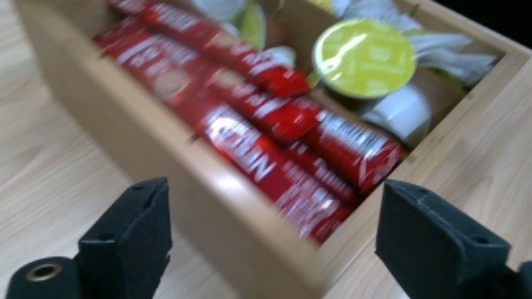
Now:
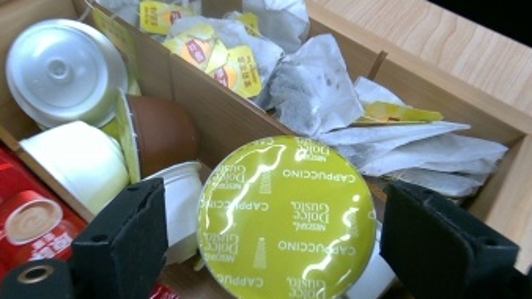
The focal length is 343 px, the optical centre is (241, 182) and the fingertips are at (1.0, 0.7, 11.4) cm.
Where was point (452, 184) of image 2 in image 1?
[458, 70]
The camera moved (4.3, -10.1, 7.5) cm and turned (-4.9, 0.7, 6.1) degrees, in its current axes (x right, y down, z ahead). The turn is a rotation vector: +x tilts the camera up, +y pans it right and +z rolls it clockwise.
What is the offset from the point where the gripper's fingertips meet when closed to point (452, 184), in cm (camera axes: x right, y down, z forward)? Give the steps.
Same point in image 1: (458, 70)
Lens distortion: small
With the camera's turn undone = (458, 70) rotated by (4.9, -0.7, -6.1) degrees = (445, 14)
Shift in y = 14 - 184 = -170 px
Pixels from centre = 14 - 182 = -168 px
Depth = (focal length * move down - pixels from centre * move ahead) / shift = (343 * (-10.1) - (-168) * 7.5) / (-170) = (-3464.3 - (-1260)) / (-170) = -2204.3 / (-170) = 13.0 cm
Right of the camera = (x - centre x) * depth / focal length = (452 - 241) * 13.0 / 343 = 8.0 cm
Down from the camera = (y - centre y) * depth / focal length = (184 - 182) * 13.0 / 343 = 0.1 cm
From the fingertips = (right, down, depth) - fingertips = (8.0, 0.1, 13.0) - (1.0, 0.7, 11.4) = (7.0, -0.6, 1.6) cm
If I closed now, would that point be between the fingertips? no
